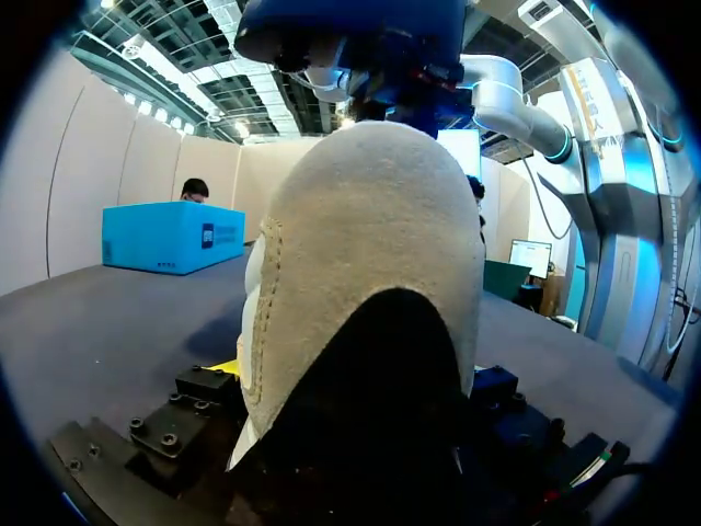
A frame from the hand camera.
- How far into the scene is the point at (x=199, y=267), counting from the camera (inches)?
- 16.7 inches
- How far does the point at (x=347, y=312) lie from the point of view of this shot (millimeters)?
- 61 millimeters
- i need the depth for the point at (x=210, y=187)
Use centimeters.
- 221.0 centimeters
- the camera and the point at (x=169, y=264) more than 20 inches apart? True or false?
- false
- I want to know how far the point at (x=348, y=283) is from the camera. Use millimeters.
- 62 millimeters
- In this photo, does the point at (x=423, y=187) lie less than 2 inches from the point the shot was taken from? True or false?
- false
